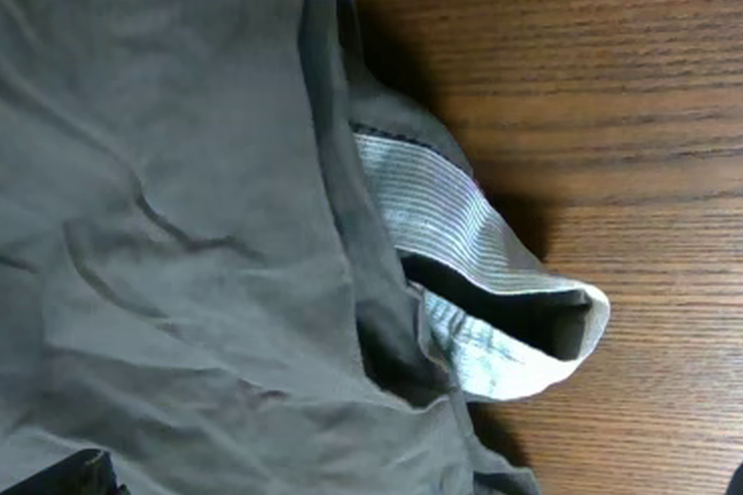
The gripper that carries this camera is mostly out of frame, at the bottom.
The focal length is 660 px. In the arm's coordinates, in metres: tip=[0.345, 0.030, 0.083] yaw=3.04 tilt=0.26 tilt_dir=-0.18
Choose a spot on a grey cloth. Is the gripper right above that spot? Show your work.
Grey cloth: at (95, 258)
Where the gripper would land: (507, 256)
Error right in the image: about -0.136 m
Error up in the image: about -0.019 m
Image right, in the arm's axes = (cos(yaw), sin(yaw)) = (cos(3.04), sin(3.04)) = (-0.995, 0.101)
Image up, in the arm's axes = (-sin(yaw), cos(yaw)) = (-0.101, -0.995)
Move = error right * image right + error up * image up = -0.136 * (-0.995, 0.101) + (-0.019) * (-0.101, -0.995) = (0.137, 0.005) m
New position = tip + move = (0.345, 0.030) + (0.137, 0.005) = (0.482, 0.035) m
Distance to move = sqrt(0.137^2 + 0.005^2) = 0.137 m
Lined up (within 0.02 m)? 0.137 >= 0.02, so no
